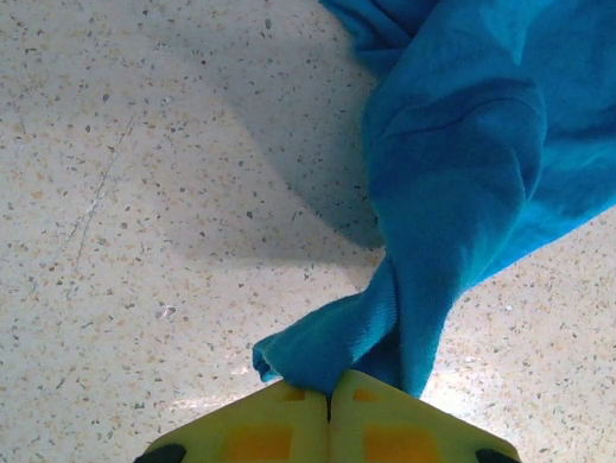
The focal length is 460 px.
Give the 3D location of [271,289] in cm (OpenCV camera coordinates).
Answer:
(-2.1, 3.3, 26.4)

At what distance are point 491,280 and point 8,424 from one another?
11.23 inches

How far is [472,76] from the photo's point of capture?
215 mm

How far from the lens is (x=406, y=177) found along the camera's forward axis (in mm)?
210

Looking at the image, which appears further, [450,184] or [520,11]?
[520,11]

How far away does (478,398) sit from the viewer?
0.289 m

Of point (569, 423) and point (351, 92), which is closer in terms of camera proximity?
point (351, 92)

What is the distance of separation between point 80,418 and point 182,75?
0.194m

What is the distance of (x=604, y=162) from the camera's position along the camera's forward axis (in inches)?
10.19

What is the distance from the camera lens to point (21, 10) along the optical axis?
0.770ft

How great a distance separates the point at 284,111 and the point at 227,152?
0.039m

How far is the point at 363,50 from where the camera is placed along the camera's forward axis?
0.256m

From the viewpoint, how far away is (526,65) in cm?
25.3

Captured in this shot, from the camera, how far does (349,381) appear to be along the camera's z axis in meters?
0.084

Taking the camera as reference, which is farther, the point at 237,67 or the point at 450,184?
the point at 237,67

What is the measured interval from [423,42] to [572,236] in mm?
165

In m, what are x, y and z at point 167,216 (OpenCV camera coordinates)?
(-0.076, -0.008, 0.253)

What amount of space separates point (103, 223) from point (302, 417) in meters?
0.210

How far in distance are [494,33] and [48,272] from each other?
25.8 centimetres

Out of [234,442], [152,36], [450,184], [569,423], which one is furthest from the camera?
[569,423]

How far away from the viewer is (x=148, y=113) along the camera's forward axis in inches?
9.74

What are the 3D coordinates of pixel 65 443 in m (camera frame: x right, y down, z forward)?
(-0.132, 0.116, 0.255)

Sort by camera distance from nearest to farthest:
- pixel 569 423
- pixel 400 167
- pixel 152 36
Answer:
pixel 400 167
pixel 152 36
pixel 569 423
